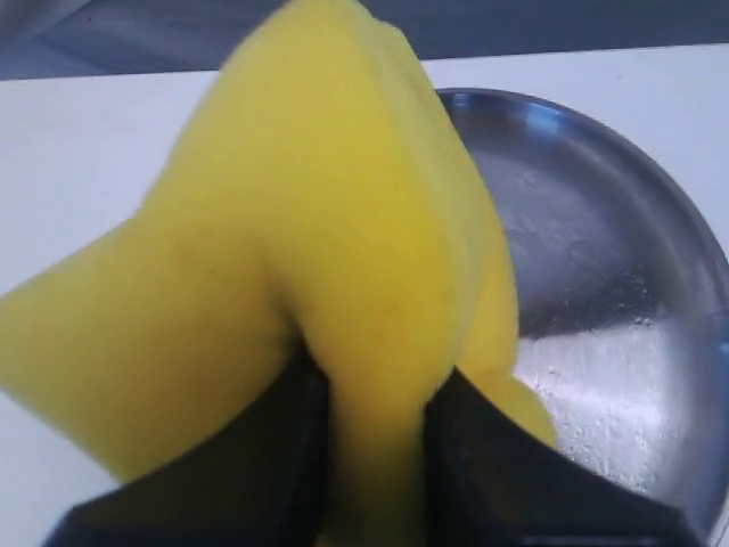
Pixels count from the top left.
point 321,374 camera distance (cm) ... 10.4
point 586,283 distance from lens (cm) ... 25.1
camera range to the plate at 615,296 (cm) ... 24.5
